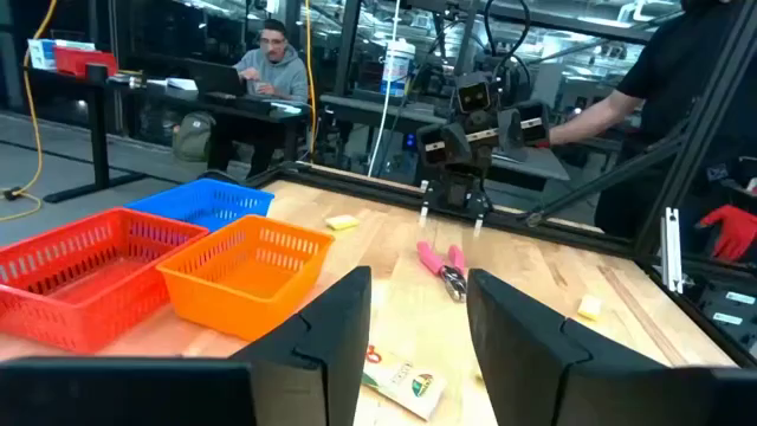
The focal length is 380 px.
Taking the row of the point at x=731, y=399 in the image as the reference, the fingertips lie above it.
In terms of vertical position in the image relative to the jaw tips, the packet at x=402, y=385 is further down.
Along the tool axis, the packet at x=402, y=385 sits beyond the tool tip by 16 cm.
